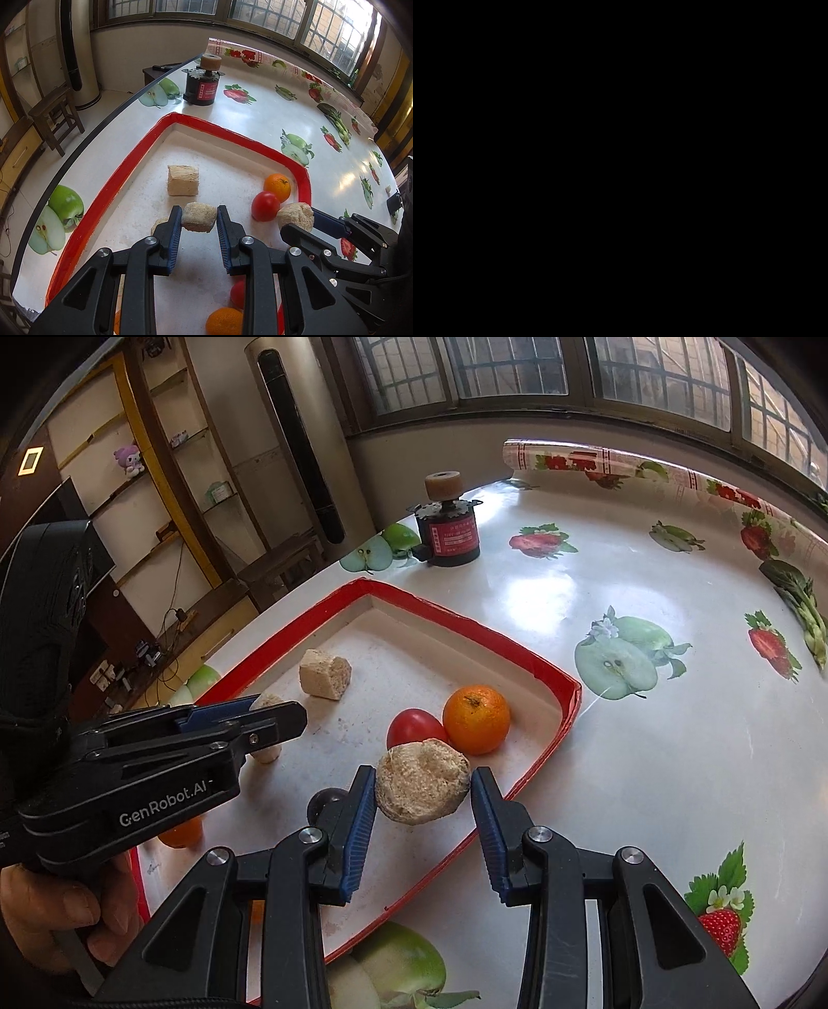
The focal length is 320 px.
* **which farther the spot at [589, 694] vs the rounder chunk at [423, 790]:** spot at [589, 694]
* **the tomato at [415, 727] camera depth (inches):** 6.2
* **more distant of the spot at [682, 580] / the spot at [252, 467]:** spot at [252, 467]
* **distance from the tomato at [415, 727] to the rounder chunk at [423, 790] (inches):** 2.0
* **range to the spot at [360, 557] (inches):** 12.3
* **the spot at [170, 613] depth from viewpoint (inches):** 57.7
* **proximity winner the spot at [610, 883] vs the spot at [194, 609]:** spot at [610, 883]
